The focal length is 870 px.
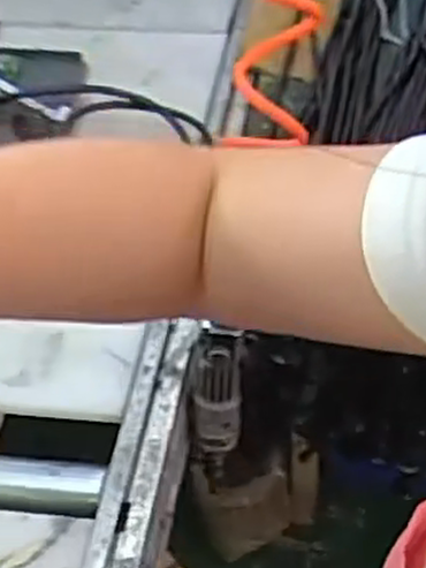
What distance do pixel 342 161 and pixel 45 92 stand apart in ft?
2.228

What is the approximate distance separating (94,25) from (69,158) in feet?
2.797

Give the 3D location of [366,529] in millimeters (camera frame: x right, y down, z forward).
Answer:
(259, 411, 1410)

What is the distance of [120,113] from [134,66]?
0.121m

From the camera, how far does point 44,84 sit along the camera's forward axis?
101.2cm

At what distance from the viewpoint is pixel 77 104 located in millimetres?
987

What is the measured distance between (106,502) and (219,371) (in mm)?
147

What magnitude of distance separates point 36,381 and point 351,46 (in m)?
0.608

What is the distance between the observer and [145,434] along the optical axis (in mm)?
694

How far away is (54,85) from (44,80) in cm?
1.5

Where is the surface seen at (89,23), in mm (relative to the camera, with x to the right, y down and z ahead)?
(-154, -319, 1172)

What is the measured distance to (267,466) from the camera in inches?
52.50

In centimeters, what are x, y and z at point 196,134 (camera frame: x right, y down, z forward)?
(-1.7, -15.9, 99.8)

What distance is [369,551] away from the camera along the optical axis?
54.92 inches

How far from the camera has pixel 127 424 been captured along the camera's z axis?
690 millimetres

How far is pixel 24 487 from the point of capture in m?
0.690

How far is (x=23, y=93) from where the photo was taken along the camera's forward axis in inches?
39.61

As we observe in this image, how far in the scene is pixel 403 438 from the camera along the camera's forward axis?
1.024m
